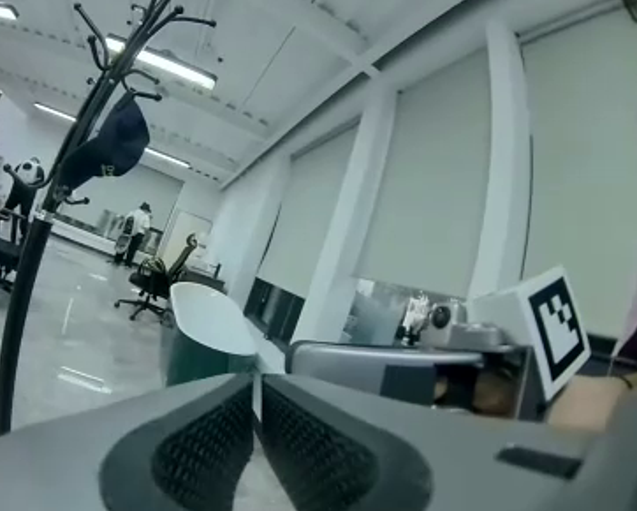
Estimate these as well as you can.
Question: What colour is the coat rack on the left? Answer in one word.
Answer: Black

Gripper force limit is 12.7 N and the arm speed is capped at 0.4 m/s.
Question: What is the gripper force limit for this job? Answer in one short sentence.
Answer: The gripper force limit is 12.7 N.

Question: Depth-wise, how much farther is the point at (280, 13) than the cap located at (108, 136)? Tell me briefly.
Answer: 100 cm behind.

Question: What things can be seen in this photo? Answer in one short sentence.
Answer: There is a coat rack with a hat on it, an office chair, people in the background, window blinds, ceiling lights, a white box with a black-and-white marker, and gripper fingers.

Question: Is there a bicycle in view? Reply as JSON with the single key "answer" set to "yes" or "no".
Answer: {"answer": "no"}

